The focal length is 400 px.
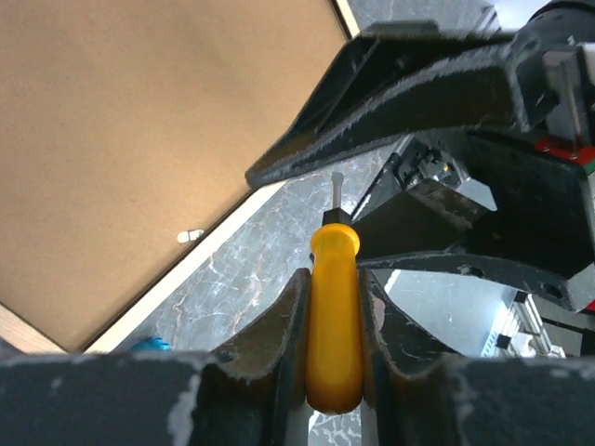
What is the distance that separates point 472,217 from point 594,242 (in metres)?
0.05

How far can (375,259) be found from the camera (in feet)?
0.59

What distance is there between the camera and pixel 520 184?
138 mm

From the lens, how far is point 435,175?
1.921 feet

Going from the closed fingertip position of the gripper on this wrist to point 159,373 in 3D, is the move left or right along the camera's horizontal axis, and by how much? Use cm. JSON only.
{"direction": "left", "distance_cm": 2.6}

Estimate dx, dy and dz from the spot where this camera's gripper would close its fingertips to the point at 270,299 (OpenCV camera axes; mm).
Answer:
(-43, 64, 293)

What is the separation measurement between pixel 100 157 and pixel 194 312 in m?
0.16

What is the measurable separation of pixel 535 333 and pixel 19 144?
92.3 cm

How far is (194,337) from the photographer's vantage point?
1.284 ft

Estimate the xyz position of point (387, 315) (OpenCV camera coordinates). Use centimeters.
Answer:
(2.2, 2.2, 9.4)

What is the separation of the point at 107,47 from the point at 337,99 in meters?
0.23

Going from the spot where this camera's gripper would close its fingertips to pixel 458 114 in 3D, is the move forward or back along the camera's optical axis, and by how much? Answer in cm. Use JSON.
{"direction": "back", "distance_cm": 3.7}

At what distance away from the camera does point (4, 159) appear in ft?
0.94

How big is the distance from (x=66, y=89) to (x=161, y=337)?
0.21 metres

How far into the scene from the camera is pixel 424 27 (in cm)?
13.9

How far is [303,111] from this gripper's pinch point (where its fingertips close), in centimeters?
7.4

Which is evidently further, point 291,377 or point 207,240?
point 207,240

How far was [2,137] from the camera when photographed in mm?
286

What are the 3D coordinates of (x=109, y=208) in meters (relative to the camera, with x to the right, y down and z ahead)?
(-0.144, -0.011, 0.327)

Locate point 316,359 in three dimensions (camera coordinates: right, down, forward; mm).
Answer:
(5, 34, 101)

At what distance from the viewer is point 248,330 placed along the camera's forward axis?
91 mm

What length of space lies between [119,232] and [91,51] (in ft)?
0.45

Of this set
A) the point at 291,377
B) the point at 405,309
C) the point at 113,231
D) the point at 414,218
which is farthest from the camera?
the point at 405,309

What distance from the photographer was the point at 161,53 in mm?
341

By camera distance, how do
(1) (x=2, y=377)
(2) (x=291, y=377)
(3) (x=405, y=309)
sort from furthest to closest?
(3) (x=405, y=309) > (2) (x=291, y=377) > (1) (x=2, y=377)

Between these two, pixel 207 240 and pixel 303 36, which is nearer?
pixel 207 240

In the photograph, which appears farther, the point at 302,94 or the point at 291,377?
the point at 302,94
